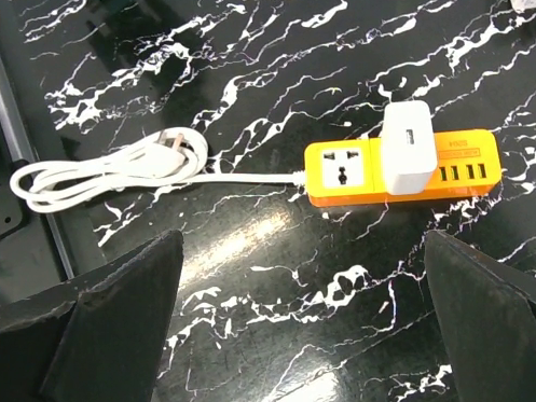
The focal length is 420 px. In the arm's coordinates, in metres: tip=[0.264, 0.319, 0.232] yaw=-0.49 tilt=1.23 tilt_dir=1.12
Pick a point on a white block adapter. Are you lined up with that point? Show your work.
White block adapter: at (408, 148)
Going straight down, the gripper lands at: (333, 299)
Gap right in the image ≈ 0.060 m
Gap up in the image ≈ 0.094 m
Image right, in the arm's axes = (cos(yaw), sin(yaw)) = (cos(-0.49), sin(-0.49)) = (0.882, -0.471)
Image up, in the arm's axes = (-sin(yaw), cos(yaw)) = (0.471, 0.882)
Move = gap right × image right + gap up × image up = 0.060 × (0.882, -0.471) + 0.094 × (0.471, 0.882) = (0.097, 0.055) m
Goal = tip + move = (0.264, 0.319) + (0.097, 0.055) = (0.361, 0.374) m
Distance to move = √(0.097² + 0.055²) = 0.112 m
Lined up (within 0.02 m)? 0.112 ≥ 0.02, so no
